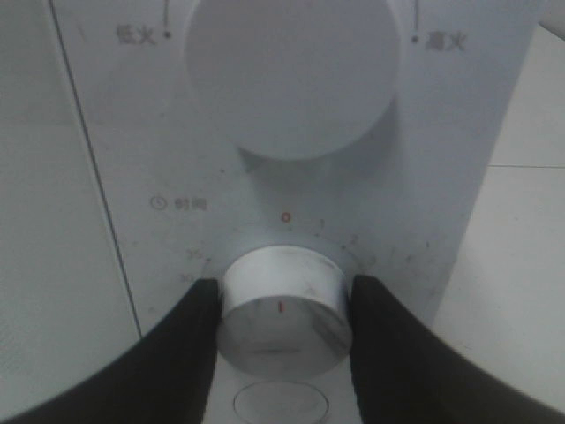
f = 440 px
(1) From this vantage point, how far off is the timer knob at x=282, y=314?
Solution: approximately 4.3 inches
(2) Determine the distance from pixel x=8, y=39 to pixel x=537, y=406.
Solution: approximately 4.4 inches
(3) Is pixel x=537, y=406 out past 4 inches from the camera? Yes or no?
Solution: no
